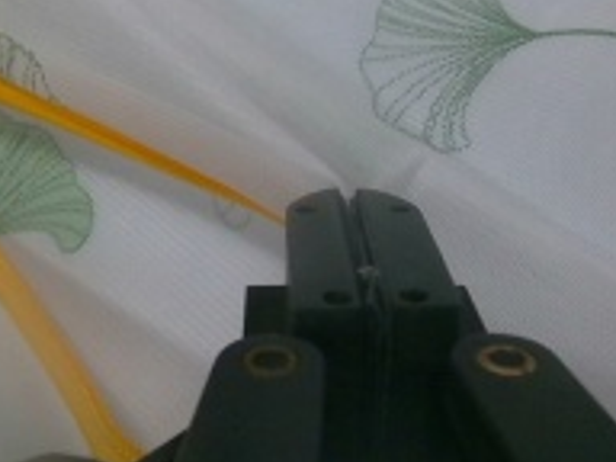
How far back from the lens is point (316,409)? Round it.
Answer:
The depth is 6 centimetres.
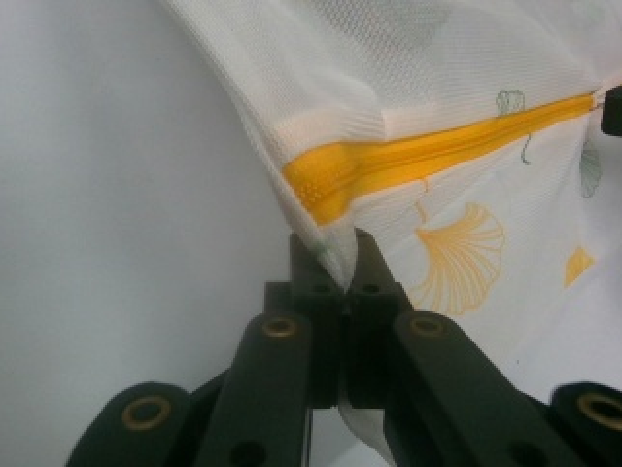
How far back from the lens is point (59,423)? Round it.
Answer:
The depth is 13 centimetres.
